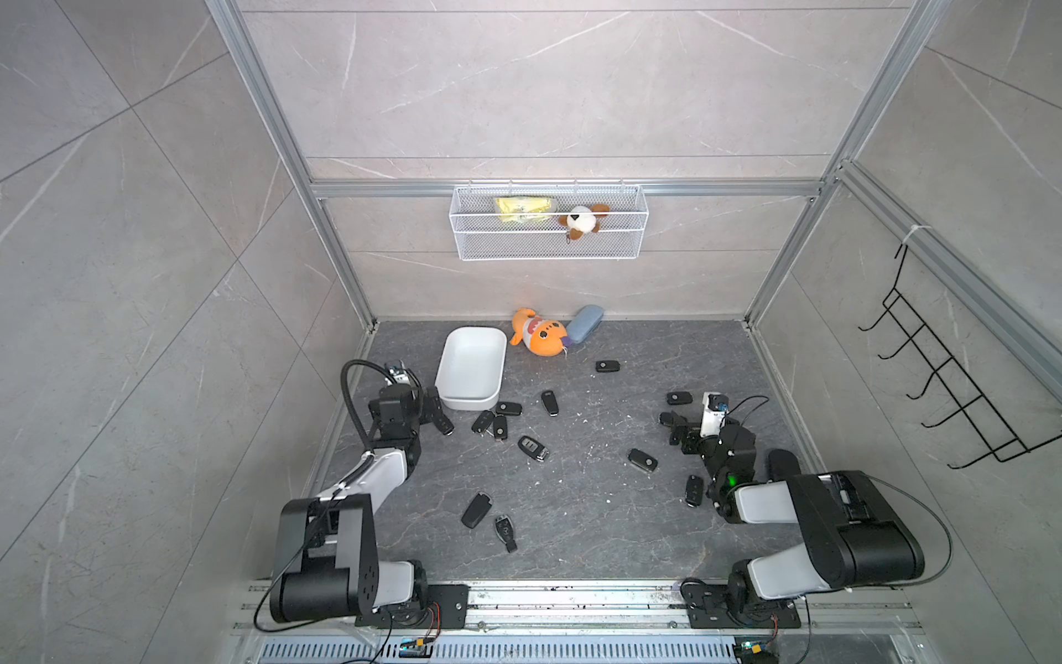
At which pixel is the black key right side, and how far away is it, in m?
(678, 398), 1.045 m
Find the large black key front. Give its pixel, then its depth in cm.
(478, 508), 86.7 cm
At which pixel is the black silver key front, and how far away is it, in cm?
(504, 528), 83.5 cm
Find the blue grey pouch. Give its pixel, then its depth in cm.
(587, 320), 119.5 cm
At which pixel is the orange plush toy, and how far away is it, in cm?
(541, 336), 107.4 cm
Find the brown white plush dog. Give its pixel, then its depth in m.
(581, 219), 0.873 m
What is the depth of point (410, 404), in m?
0.725
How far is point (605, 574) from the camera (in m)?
0.788
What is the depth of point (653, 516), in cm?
86.2
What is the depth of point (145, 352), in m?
0.574
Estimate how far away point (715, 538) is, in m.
0.833
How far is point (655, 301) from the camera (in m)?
1.239
